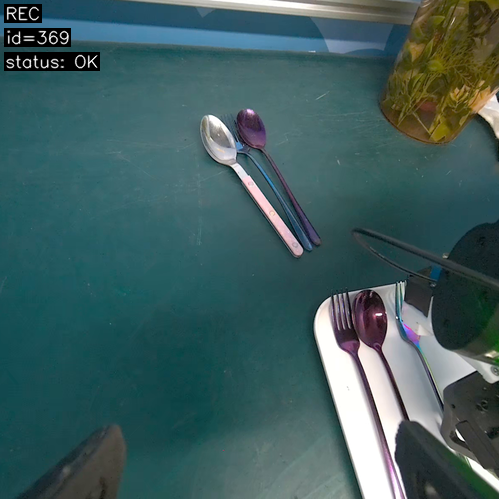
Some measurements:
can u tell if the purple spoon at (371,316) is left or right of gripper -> Easy: right.
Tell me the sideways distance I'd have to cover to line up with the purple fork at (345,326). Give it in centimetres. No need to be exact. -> Maybe 8 cm to the right.
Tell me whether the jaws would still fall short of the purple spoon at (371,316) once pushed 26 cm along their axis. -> no
